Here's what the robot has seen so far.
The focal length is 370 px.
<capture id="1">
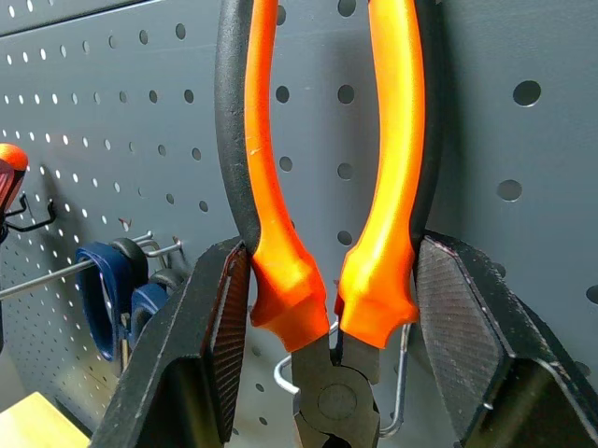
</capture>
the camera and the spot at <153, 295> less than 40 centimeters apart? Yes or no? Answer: Yes.
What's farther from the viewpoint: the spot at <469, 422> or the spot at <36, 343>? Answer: The spot at <36, 343>.
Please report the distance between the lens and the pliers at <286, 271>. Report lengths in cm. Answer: 8.5 centimeters.
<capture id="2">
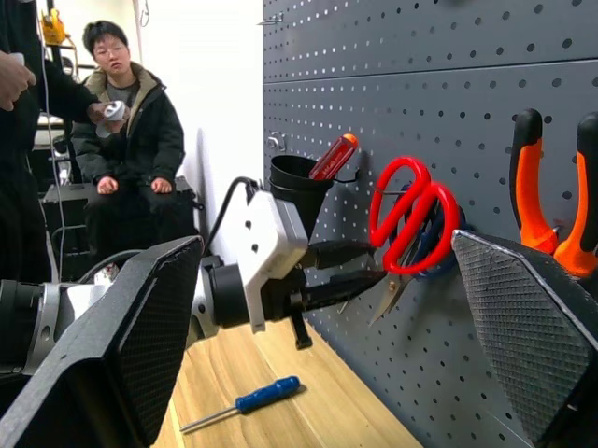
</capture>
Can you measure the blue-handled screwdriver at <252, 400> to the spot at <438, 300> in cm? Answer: 26.1 centimeters.
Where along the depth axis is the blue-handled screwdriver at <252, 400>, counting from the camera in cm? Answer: 45.6 centimeters.
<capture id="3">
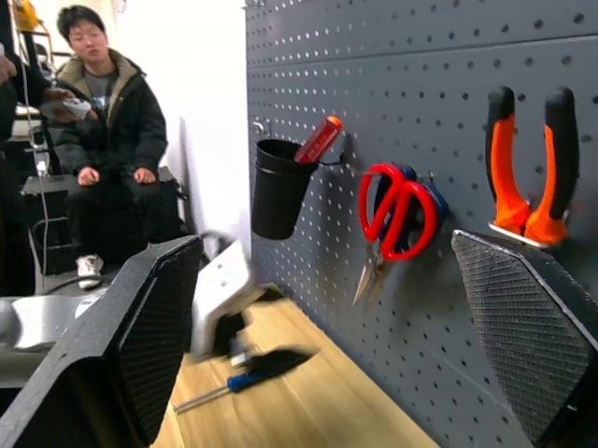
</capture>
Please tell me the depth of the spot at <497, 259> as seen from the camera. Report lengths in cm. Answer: 8.3 centimeters.
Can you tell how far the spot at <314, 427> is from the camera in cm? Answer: 41.2 centimeters.
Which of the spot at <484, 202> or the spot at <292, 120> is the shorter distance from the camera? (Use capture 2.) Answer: The spot at <484, 202>.
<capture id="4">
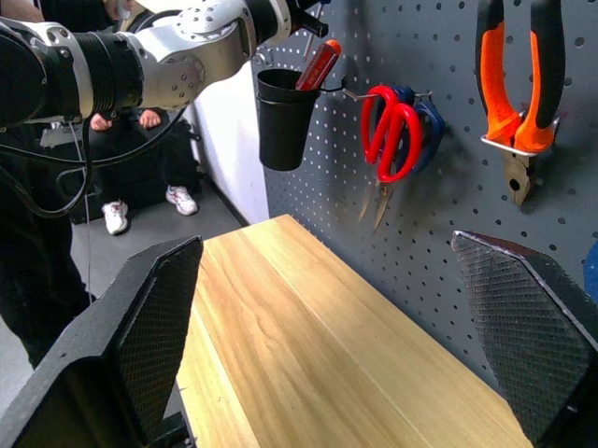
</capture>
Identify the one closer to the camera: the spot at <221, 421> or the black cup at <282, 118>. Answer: The spot at <221, 421>.
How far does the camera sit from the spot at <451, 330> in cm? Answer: 42.8 centimeters.
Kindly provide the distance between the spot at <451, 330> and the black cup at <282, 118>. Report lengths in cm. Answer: 32.2 centimeters.
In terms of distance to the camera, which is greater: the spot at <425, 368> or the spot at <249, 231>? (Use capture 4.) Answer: The spot at <249, 231>.
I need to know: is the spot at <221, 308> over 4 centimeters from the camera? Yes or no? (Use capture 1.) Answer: Yes.
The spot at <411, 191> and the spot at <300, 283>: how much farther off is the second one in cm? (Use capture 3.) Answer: 33.7 centimeters.
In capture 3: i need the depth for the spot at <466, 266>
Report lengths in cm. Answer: 10.0 centimeters.
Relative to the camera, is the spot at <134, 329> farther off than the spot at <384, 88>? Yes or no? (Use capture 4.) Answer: No.
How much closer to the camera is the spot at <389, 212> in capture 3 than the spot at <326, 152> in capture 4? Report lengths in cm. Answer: 22.4 centimeters.
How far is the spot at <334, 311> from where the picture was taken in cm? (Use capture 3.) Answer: 55.7 centimeters.
